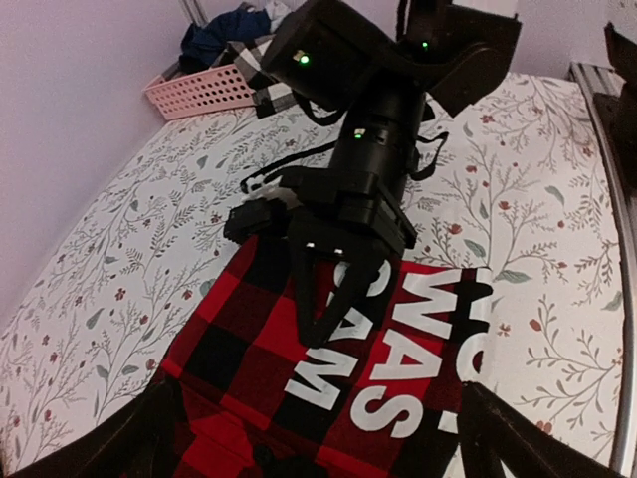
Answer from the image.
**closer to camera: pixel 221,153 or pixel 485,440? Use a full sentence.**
In this photo, of pixel 221,153 and pixel 485,440, the one closer to the camera is pixel 485,440.

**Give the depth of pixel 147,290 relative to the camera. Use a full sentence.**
The depth of pixel 147,290 is 331 millimetres.

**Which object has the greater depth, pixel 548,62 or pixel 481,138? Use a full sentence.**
Measured from the camera, the farther of pixel 548,62 and pixel 481,138 is pixel 548,62.

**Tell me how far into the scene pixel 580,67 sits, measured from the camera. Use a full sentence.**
Pixel 580,67 is at a depth of 390 millimetres.

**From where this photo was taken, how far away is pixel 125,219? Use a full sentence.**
Looking through the camera, pixel 125,219 is about 429 millimetres away.

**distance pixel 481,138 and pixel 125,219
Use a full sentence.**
The distance separating pixel 481,138 and pixel 125,219 is roughly 470 millimetres.

